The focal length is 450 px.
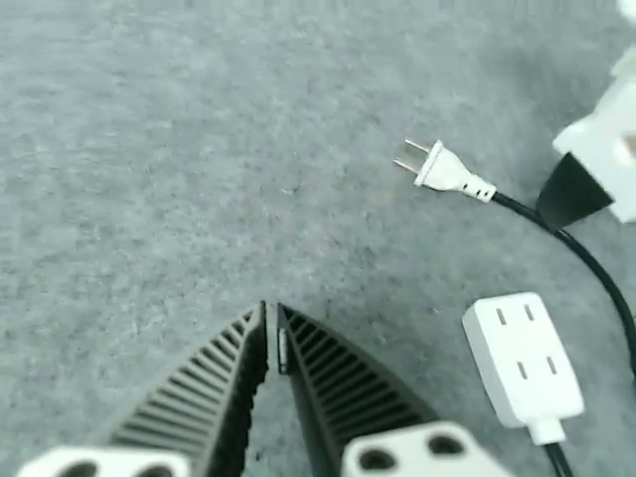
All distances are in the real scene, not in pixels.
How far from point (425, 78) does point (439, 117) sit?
27 millimetres

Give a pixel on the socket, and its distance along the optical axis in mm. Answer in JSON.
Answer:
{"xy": [521, 352], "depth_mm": 171}

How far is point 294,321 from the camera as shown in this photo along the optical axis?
0.121 meters

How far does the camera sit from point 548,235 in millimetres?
211

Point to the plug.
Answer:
[446,171]

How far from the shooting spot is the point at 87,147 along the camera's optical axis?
0.210 metres

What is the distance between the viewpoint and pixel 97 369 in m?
0.176

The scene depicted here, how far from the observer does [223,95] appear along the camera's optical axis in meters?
0.229

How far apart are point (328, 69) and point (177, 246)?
0.419ft

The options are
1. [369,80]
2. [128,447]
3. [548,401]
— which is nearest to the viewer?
[128,447]

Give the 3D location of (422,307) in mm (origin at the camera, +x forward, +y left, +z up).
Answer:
(194, -49, -31)

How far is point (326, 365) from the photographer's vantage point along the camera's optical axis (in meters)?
0.102

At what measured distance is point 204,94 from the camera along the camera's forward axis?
0.750ft

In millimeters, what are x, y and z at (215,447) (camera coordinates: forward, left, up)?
(81, 16, -38)

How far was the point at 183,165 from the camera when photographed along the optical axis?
20.9 centimetres

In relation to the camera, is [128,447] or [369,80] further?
[369,80]

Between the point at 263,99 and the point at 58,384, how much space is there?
15.7cm
